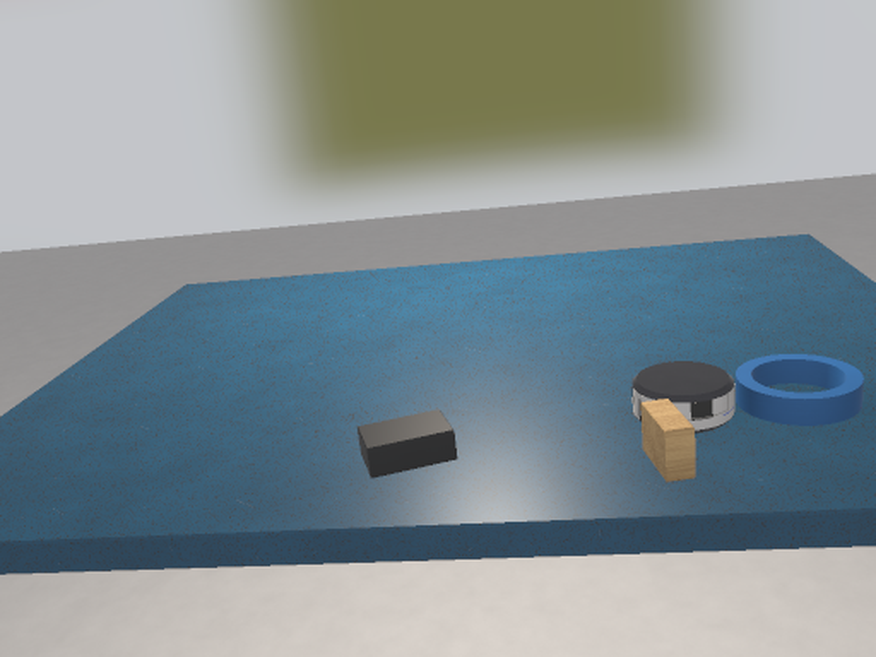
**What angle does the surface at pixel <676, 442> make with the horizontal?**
90°

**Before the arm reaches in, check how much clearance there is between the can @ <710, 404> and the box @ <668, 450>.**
1.9cm

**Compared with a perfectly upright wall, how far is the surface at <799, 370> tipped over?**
0°

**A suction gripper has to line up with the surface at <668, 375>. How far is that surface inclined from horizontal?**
0°

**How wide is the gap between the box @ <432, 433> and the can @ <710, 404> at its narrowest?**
16.1cm

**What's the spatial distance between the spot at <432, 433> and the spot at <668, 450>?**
18.9cm

